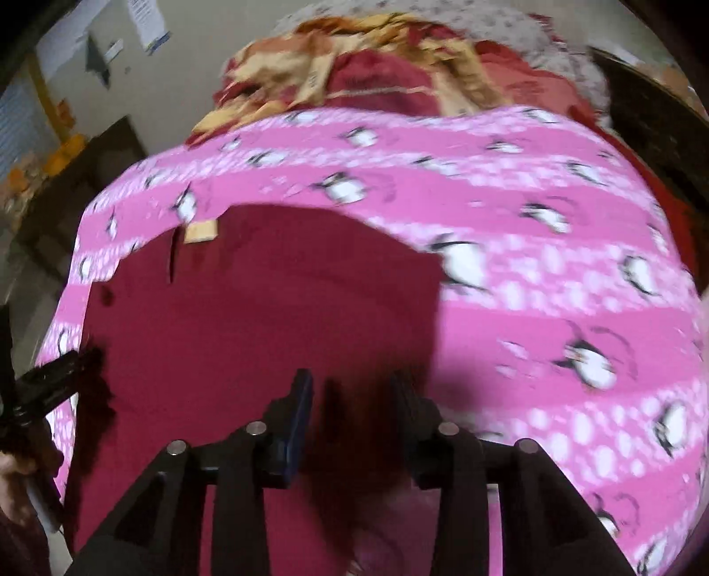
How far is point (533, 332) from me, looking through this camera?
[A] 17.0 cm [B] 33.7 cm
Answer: [A] 17.0 cm
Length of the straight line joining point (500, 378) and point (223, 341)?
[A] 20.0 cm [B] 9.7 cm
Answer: [A] 20.0 cm
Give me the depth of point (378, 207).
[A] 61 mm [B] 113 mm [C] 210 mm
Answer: [C] 210 mm
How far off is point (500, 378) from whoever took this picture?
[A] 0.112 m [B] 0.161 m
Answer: [B] 0.161 m
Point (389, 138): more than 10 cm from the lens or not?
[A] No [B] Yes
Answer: [B] Yes
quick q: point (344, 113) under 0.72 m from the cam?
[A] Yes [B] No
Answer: [A] Yes
